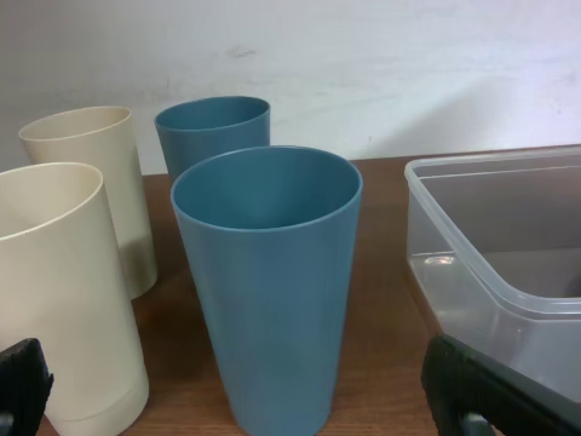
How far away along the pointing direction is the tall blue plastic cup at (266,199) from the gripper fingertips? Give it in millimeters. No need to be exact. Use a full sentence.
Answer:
Moving straight along its axis, the tool tip reaches the level of the tall blue plastic cup at (266,199) after 151 millimeters.
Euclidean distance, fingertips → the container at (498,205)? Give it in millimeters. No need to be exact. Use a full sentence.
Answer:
The container at (498,205) sits 357 millimeters from the gripper's fingertips.
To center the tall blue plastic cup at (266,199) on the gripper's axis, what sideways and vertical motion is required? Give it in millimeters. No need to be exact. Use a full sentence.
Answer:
The in-plane displacement from the gripper axis to the tall blue plastic cup at (266,199) amounts to 17 millimeters right and 23 millimeters down.
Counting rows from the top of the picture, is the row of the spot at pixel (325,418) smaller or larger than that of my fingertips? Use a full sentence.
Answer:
The row number is larger for the spot at pixel (325,418).
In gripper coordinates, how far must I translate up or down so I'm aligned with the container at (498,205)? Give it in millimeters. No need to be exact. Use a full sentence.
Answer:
The up/down move of the end effector in its own frame that lines it up with the container at (498,205) is 74 millimeters down.
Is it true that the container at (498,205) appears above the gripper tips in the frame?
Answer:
Yes.
